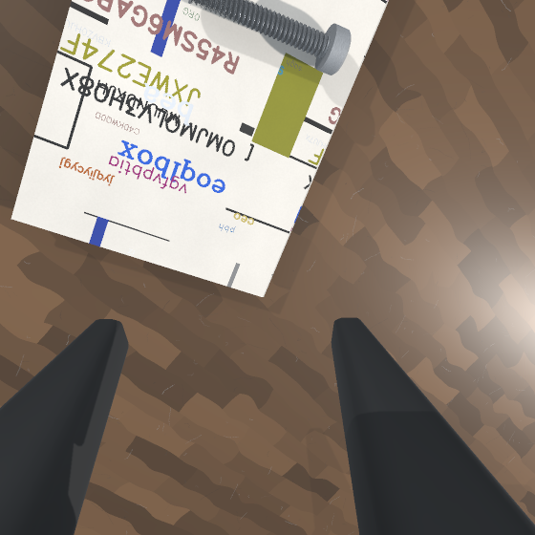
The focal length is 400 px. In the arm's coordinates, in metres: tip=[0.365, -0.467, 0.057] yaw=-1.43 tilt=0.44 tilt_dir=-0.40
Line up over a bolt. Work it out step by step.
Bolt: at (288, 31)
Spot straight below the gripper: (198, 242)
Error right in the image: about 0.040 m
Error up in the image: about 0.090 m
Image right, in the arm's axes = (cos(yaw), sin(yaw)) = (cos(-1.43), sin(-1.43)) = (0.140, -0.990)
Image up, in the arm's axes = (-sin(yaw), cos(yaw)) = (0.990, 0.140)
Move = error right * image right + error up * image up = 0.040 * (0.140, -0.990) + 0.090 * (0.990, 0.140) = (0.095, -0.027) m
Goal = tip + move = (0.365, -0.467) + (0.095, -0.027) = (0.460, -0.494) m
Distance to move = sqrt(0.095^2 + (-0.027)^2) = 0.099 m
Lined up to begin with (within 0.02 m)? 0.099 >= 0.02, so no
